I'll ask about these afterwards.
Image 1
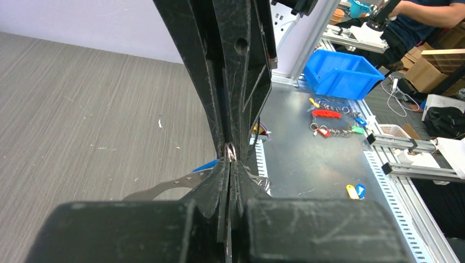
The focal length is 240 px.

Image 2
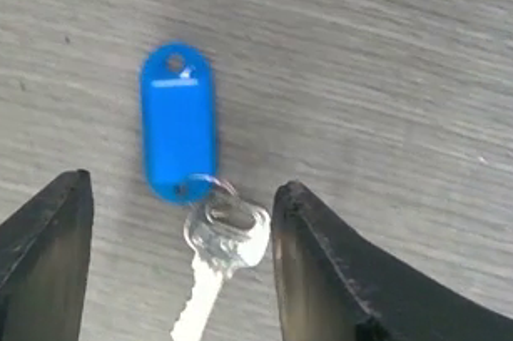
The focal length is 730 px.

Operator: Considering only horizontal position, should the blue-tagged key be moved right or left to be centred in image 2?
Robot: Right.
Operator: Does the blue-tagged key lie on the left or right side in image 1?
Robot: Right.
